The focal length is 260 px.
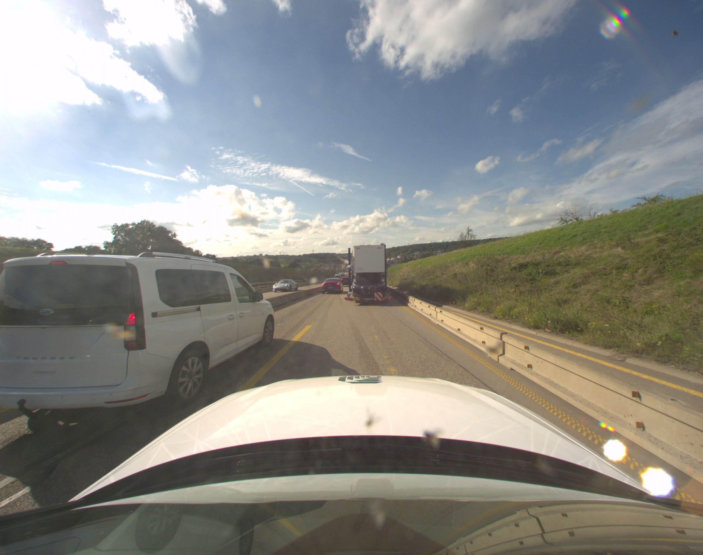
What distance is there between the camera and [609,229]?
1715cm

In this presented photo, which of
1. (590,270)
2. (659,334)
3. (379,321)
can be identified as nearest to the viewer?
(659,334)

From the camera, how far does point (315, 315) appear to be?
1052 cm

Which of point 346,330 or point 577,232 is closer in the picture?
point 346,330

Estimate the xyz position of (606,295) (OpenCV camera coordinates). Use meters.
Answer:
(8.55, 0.67, 9.01)

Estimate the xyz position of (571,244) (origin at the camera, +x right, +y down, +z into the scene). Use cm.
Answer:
(1552, -224, 1902)

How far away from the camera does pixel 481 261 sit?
89.2ft

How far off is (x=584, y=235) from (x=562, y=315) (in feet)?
57.1

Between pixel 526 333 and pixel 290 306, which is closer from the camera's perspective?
pixel 526 333

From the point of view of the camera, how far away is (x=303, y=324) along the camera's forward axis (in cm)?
870

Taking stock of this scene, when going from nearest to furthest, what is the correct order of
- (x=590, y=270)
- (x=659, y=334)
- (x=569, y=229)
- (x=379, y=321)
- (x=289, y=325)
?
(x=659, y=334) < (x=289, y=325) < (x=379, y=321) < (x=590, y=270) < (x=569, y=229)

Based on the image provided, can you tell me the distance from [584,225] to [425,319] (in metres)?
20.7

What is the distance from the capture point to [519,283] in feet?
44.6

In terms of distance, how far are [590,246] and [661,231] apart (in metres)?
5.22

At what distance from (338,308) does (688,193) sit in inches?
868

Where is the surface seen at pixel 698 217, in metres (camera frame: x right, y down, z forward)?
(15.22, -2.58, 11.69)

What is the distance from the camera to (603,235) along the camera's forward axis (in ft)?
56.5

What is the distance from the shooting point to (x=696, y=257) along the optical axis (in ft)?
26.3

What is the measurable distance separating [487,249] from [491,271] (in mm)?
17002

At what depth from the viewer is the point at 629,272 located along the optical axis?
986 centimetres

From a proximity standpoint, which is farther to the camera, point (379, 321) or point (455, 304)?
point (455, 304)

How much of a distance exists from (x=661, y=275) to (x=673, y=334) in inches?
263

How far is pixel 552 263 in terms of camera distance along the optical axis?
15.2 meters
